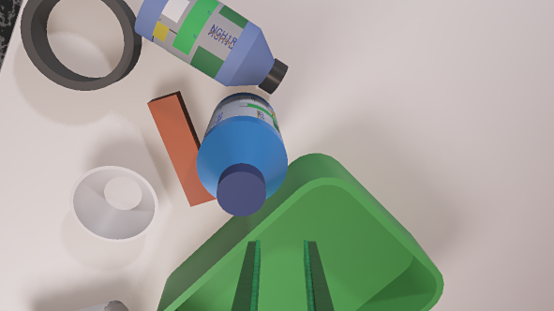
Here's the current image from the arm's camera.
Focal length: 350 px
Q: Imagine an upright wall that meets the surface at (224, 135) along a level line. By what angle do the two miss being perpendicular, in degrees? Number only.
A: 56
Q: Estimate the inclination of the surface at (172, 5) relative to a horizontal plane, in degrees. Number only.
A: 16
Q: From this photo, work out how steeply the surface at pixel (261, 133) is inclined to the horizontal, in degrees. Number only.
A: 56
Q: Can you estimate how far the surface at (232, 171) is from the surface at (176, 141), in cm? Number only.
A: 14.5
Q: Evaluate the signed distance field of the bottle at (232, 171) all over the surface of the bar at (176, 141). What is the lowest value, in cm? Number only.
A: 1.6
